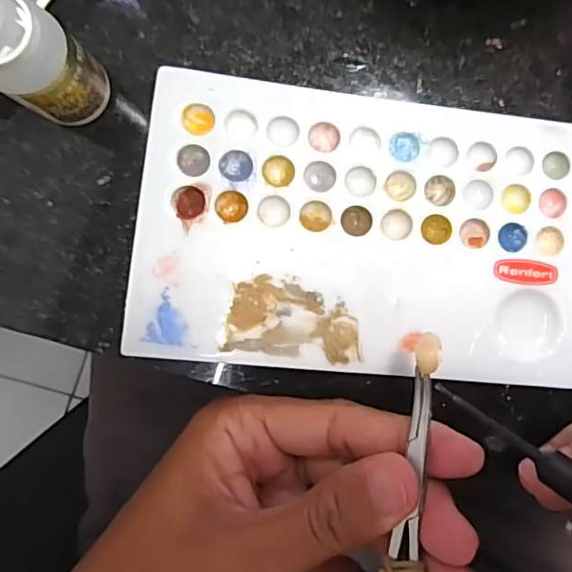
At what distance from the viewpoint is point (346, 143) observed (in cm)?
17.1

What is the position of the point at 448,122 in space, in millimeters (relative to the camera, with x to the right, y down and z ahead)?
(56, -57, 168)

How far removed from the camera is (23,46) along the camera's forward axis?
0.446 ft

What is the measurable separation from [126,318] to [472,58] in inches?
5.92

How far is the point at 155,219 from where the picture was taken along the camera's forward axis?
17.5cm

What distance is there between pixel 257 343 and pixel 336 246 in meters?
0.041

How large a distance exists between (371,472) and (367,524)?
0.013m

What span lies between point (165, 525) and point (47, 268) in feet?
0.295

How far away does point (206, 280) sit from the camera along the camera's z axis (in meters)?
0.174

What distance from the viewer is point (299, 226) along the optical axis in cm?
17.3

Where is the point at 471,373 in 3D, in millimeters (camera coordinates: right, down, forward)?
(62, 29, 168)

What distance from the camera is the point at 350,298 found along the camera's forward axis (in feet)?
0.567

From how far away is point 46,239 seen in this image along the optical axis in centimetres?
18.6

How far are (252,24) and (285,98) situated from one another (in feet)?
0.106

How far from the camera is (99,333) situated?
18.8 centimetres

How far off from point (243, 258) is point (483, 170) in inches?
3.43

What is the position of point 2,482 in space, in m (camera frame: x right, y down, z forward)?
(-0.270, 0.188, 0.575)

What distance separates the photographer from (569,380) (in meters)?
0.171
